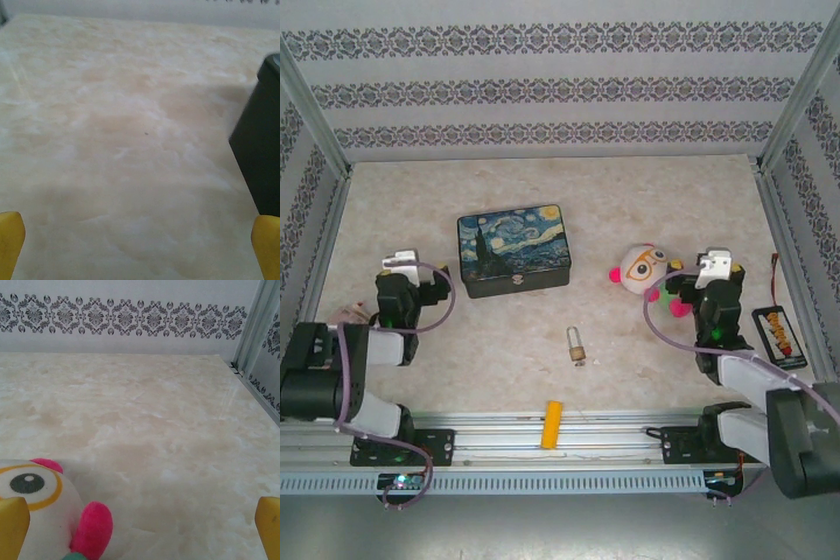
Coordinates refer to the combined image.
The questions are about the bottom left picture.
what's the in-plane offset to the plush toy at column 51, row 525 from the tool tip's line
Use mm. left: 58 millimeters, then down: 50 millimeters
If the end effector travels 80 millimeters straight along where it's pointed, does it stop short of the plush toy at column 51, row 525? no
